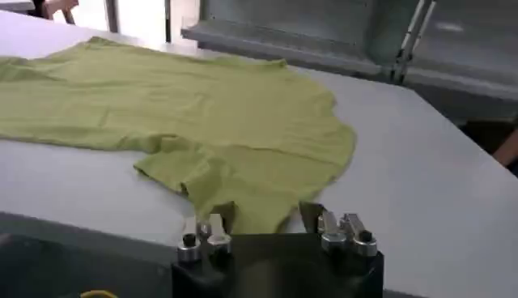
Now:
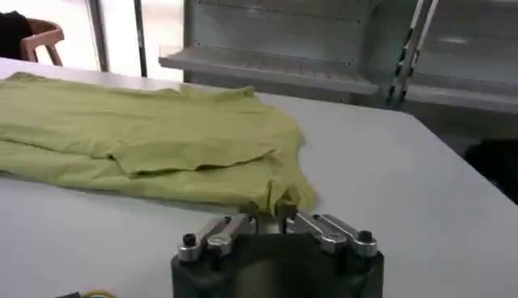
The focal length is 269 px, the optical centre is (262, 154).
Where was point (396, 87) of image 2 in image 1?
[397, 69]
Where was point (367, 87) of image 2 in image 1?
[371, 67]
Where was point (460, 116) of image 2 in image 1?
[450, 99]
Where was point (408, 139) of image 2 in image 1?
[410, 107]
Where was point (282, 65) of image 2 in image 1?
[294, 42]
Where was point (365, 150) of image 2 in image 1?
[379, 112]
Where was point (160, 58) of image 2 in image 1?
[182, 30]
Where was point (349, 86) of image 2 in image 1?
[355, 65]
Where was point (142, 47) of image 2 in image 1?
[168, 18]
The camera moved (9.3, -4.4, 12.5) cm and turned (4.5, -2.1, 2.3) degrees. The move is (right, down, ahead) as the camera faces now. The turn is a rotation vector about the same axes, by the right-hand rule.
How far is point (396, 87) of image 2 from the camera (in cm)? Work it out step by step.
Same point in image 1: (397, 69)
Lens distortion: small
Without the rotation = (397, 69) rotated by (-4.5, 2.1, -2.3) degrees = (403, 85)
Shift in x = 403 - 396 = 7 px, too small to triangulate
Estimated depth ≈ 95.7 cm
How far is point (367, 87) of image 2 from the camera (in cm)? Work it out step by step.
Same point in image 1: (371, 67)
Lens distortion: small
Without the rotation = (371, 67) rotated by (-4.5, 2.1, -2.3) degrees = (377, 84)
Shift in x = 377 - 367 = 10 px
Pixels from centre = 377 - 262 = 115 px
Depth = (focal length * move right - pixels from centre * move ahead) / shift = (269 * 9.3 - 115 * 12.5) / 10 = (2501.7 - 1437.5) / 10 = 1064.2 / 10 = 106.4 cm
